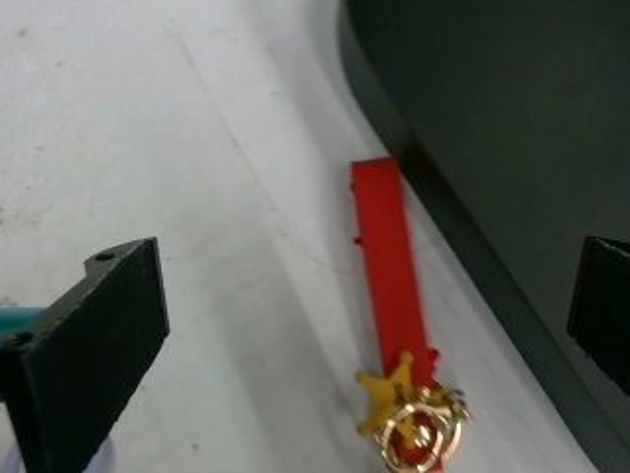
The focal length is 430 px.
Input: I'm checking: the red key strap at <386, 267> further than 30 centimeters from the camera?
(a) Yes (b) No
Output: b
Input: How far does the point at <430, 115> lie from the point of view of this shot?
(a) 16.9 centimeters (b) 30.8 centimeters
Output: a
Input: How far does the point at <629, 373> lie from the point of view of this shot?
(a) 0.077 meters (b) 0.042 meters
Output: a
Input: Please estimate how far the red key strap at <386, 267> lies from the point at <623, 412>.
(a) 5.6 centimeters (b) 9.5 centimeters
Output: b
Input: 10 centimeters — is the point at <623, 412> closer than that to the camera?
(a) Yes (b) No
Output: b
